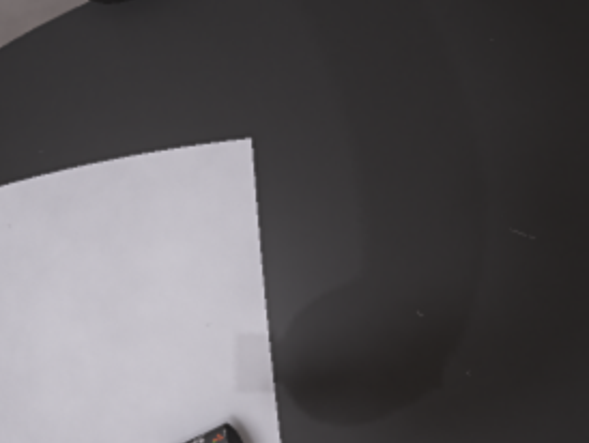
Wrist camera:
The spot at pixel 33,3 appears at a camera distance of 37.3 centimeters.
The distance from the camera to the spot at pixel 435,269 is 22.3 centimeters.
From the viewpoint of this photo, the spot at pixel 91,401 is 20.6 centimeters away.
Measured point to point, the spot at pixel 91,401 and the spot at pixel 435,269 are 23.1 centimeters apart.
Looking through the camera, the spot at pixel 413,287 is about 22.1 centimeters away.
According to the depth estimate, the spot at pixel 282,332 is 21.6 centimeters from the camera.
